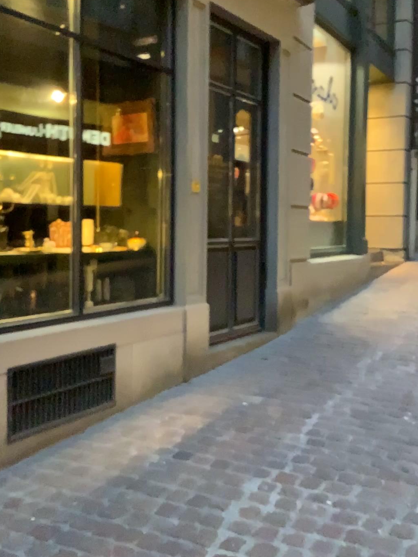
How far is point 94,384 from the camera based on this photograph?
355 cm

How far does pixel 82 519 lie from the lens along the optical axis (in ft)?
8.39

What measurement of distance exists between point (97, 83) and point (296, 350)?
2.34 metres

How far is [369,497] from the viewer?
2.67 m

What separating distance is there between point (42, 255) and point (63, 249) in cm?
23

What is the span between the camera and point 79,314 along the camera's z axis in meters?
3.56

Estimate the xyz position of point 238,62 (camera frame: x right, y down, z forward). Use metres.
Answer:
(0.21, -1.55, 4.65)

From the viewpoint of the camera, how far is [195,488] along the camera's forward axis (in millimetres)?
2782

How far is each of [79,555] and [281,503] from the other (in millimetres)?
795

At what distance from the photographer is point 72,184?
11.6ft

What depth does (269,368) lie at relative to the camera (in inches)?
175

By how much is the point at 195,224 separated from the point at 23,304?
1268 mm

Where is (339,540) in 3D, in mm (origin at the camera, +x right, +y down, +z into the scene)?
(463, 926, 2373)

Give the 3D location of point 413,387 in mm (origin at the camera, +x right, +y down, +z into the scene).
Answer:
(1227, 654, 3956)

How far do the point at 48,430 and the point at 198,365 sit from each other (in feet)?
4.46

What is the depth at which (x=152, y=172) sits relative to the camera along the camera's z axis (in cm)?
435

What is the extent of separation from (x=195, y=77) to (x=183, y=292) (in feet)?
4.54

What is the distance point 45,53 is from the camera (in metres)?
3.51
